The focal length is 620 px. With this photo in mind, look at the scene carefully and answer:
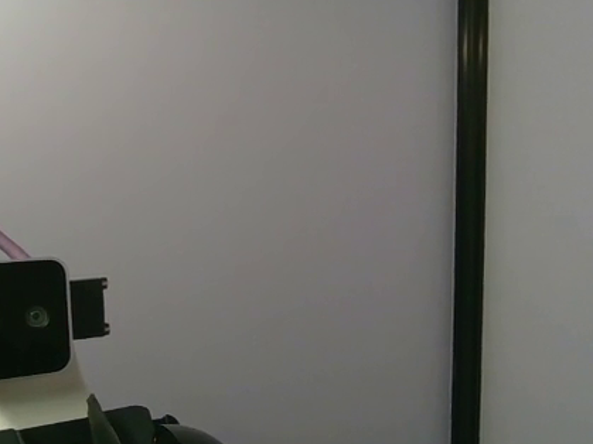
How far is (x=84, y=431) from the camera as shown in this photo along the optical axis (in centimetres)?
18.3

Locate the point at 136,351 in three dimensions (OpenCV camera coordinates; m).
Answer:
(-0.196, 0.159, 0.730)

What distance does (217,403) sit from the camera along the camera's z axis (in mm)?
792

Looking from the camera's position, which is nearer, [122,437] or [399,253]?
[122,437]

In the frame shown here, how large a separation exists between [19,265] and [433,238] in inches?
31.24

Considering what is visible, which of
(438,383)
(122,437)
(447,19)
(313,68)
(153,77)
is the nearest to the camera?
(122,437)

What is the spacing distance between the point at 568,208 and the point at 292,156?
340mm

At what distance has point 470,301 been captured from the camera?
0.960 meters

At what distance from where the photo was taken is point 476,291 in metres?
0.958

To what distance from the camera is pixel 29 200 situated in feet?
2.121

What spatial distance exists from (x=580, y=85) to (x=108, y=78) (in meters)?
0.557

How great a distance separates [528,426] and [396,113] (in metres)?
0.459

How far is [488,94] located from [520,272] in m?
0.250

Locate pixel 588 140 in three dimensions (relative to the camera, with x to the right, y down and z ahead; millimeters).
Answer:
(334, -96, 796)

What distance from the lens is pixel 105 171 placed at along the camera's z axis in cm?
68.8

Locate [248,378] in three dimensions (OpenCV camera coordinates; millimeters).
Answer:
(-66, 206, 811)

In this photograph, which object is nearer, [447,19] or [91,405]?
[91,405]

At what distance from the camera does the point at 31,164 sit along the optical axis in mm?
644

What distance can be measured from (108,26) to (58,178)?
0.184 m

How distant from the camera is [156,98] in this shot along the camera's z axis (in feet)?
2.327

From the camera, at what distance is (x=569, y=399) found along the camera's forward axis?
0.841 meters

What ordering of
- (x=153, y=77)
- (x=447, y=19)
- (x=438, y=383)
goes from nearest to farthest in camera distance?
(x=153, y=77) → (x=447, y=19) → (x=438, y=383)

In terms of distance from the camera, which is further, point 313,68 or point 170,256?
point 313,68
